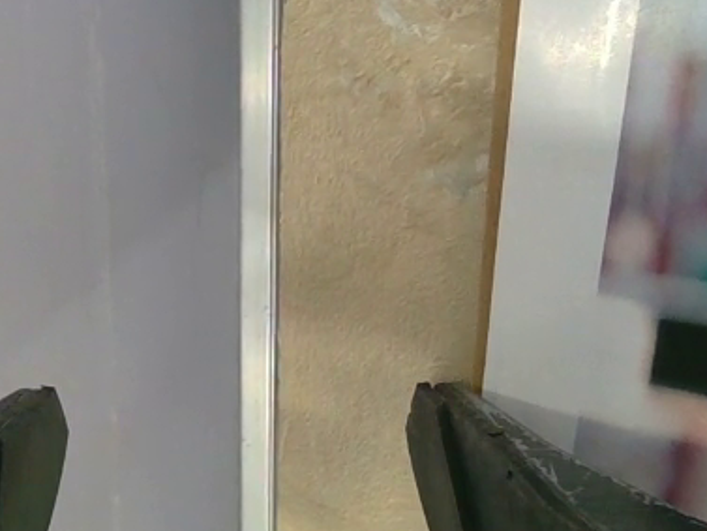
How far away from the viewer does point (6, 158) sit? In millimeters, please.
161 mm
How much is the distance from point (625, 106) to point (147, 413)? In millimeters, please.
143 mm
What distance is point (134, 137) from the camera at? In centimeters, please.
18.6 cm
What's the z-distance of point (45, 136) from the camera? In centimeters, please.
16.8 cm
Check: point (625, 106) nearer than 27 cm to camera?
Yes
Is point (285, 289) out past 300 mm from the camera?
No
